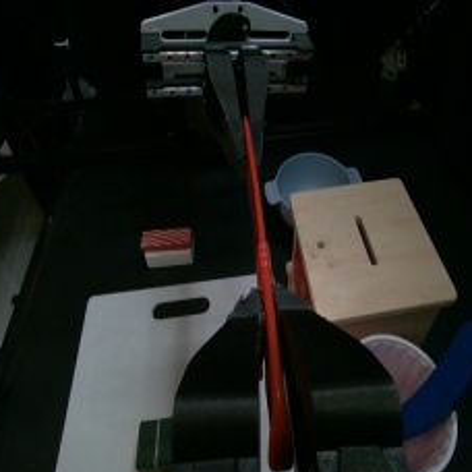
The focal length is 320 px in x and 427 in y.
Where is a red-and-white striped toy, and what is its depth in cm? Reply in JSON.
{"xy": [168, 245], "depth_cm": 49.3}
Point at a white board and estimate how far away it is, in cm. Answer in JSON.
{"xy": [121, 373], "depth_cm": 41.4}
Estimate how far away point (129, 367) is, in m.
0.418
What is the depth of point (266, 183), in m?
0.606
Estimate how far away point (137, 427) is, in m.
0.379
